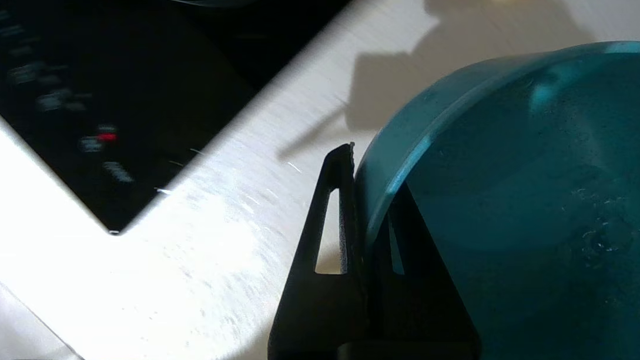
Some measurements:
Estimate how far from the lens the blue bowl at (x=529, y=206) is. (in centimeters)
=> ~16.5 centimeters.
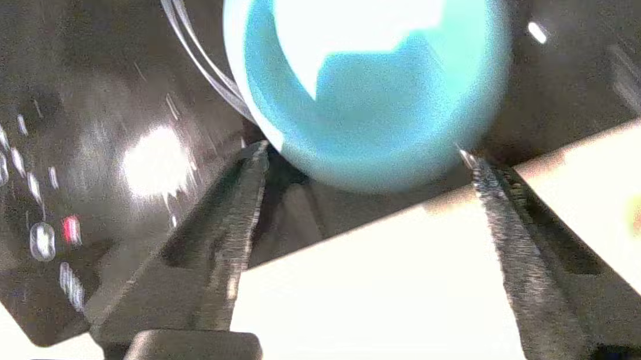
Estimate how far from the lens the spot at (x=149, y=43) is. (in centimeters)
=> ~22.3 centimeters.
